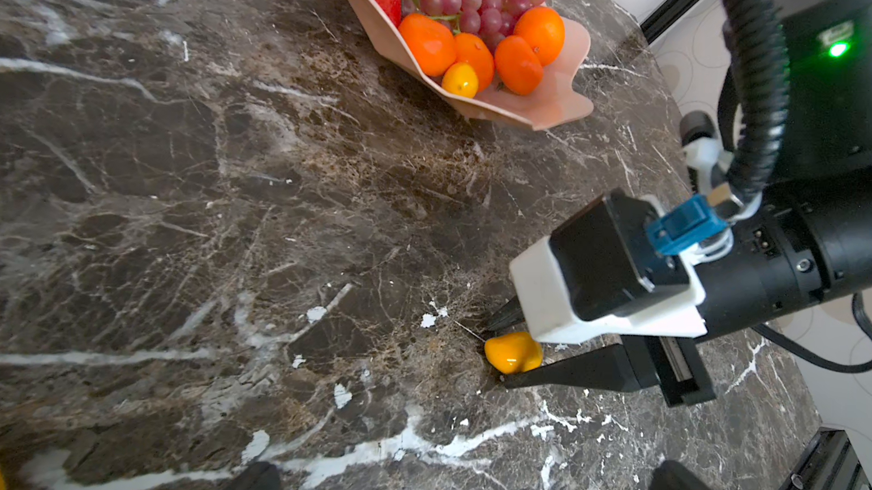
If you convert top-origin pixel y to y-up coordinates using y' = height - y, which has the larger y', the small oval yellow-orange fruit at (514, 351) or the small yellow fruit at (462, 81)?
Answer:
the small yellow fruit
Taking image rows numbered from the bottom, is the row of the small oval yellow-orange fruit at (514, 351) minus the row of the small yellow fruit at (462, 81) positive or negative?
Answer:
negative
